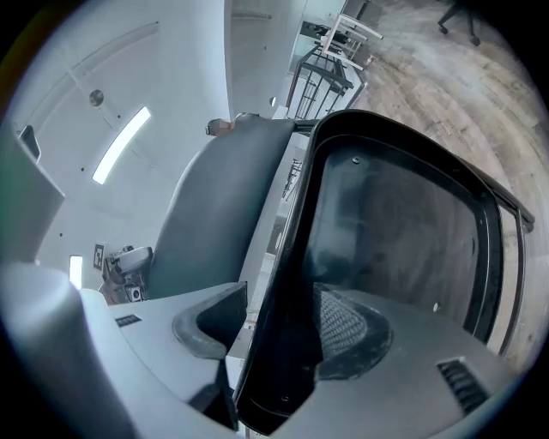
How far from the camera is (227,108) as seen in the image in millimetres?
2043

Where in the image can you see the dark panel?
(394, 231)

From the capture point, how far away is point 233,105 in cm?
215.0
